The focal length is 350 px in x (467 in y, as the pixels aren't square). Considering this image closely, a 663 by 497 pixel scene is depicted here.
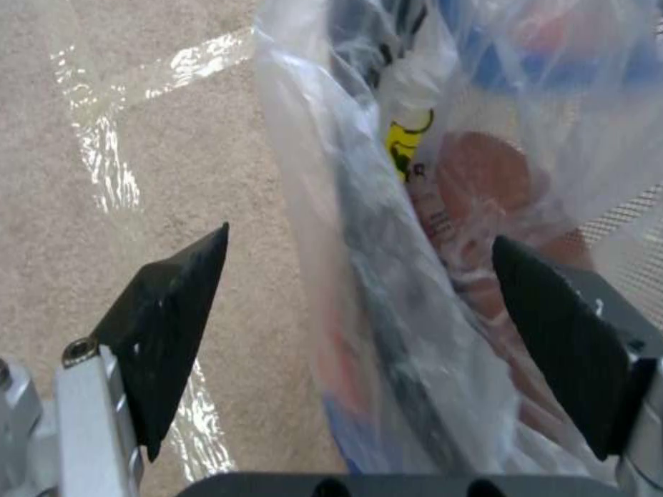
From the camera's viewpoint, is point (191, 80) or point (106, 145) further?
point (191, 80)

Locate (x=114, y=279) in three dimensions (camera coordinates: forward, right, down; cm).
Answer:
(35.1, -21.6, 2.3)

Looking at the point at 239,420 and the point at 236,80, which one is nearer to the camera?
the point at 239,420

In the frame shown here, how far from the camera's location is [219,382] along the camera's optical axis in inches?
13.35

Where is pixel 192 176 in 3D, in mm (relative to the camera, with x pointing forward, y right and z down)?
(398, -156, -61)

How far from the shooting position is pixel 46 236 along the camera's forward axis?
353mm

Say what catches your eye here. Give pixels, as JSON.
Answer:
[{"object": "liner wall", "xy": [363, 289]}]

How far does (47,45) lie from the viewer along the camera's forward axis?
1.378 feet

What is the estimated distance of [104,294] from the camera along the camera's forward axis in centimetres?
34.6

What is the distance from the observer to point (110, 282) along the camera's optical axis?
0.350 meters

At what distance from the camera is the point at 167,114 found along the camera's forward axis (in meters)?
0.416

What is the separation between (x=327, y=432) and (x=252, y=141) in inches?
10.30

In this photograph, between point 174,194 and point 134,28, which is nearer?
point 174,194

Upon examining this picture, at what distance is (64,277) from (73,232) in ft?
0.119

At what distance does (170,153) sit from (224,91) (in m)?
0.091

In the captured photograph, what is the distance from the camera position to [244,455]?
0.324 metres

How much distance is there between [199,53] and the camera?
1.478 feet

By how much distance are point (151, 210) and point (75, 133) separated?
4.50 inches
